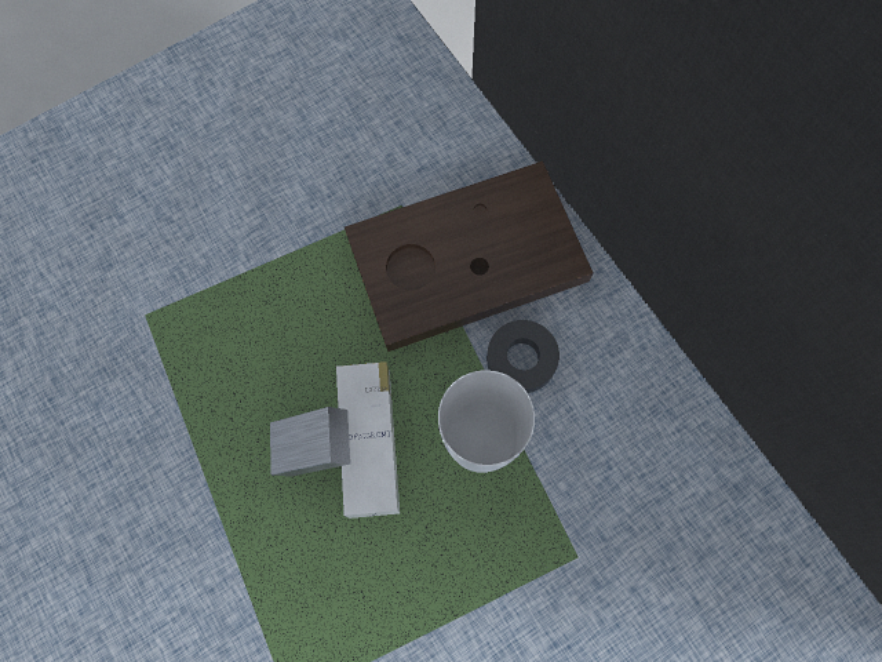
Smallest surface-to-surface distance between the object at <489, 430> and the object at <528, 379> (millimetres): 17 millimeters
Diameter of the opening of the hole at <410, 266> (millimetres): 49 millimeters
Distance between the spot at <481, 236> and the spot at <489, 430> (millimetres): 194 millimeters
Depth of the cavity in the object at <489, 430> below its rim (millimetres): 98 millimeters
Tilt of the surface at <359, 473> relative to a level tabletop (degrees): 0°
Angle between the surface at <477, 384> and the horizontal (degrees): 87°
